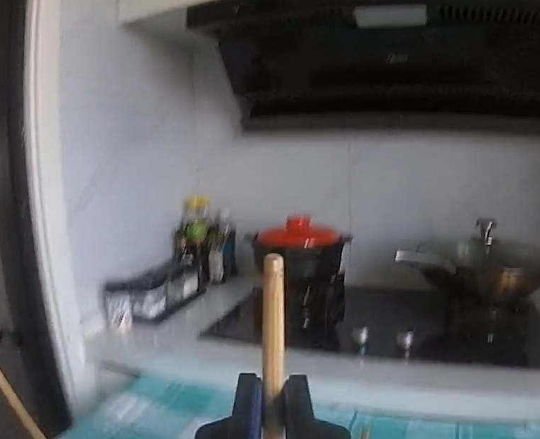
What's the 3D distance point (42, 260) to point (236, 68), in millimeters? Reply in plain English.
As the crow flies, point (42, 260) to point (236, 68) is 672 mm.
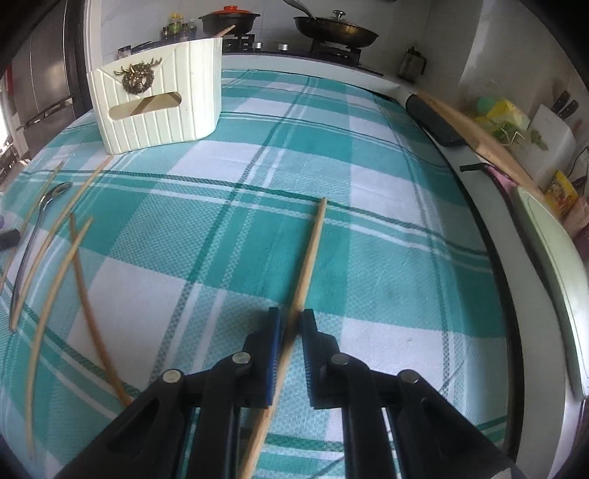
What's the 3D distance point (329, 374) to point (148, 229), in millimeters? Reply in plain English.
As the crow flies, point (329, 374) to point (148, 229) is 160 mm.
